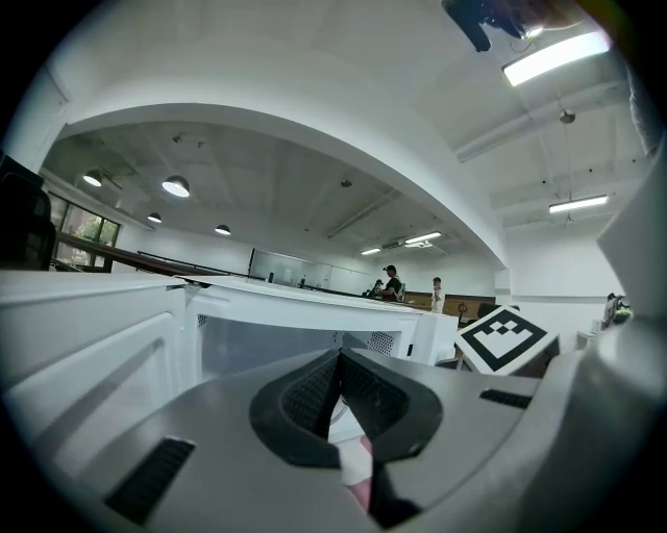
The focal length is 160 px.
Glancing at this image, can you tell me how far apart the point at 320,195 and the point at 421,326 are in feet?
13.500

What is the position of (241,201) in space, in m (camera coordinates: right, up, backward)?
(-3.066, 2.189, -4.401)

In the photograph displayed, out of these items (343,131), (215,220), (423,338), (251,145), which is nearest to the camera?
(423,338)

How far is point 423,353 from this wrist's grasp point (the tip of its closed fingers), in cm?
20.7

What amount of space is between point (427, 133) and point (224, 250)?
19.821ft

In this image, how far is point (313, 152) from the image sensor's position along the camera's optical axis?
2544mm

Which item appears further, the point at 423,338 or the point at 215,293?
the point at 423,338

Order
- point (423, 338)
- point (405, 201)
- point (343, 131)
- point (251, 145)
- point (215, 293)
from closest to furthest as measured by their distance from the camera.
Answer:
point (215, 293) → point (423, 338) → point (343, 131) → point (251, 145) → point (405, 201)

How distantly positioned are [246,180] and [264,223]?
1800 mm

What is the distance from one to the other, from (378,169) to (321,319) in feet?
4.918

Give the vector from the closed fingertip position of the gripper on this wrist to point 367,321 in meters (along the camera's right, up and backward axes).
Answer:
(0.034, -0.017, -0.096)

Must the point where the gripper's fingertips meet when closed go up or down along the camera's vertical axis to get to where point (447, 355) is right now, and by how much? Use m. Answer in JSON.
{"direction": "down", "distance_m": 0.104}

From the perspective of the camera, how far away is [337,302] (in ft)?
0.614

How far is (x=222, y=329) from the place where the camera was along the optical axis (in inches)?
11.87

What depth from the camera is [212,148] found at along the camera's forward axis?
7.614ft

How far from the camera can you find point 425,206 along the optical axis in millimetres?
1623

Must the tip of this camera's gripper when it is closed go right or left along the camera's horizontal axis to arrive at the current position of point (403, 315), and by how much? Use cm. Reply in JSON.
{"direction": "right", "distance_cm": 10.1}

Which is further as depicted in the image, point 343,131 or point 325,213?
point 325,213

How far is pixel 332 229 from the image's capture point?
5.474 meters

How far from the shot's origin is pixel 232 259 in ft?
15.613

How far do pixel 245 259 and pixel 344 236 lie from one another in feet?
11.882

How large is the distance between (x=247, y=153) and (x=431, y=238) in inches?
197.38

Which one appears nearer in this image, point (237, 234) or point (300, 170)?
point (300, 170)

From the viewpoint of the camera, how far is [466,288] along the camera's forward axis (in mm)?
3736

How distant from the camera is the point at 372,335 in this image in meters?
0.300

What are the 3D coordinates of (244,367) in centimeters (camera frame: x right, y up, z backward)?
(-22.8, -24.6, -32.0)

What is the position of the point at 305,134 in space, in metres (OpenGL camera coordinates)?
(-0.239, 1.053, -0.999)
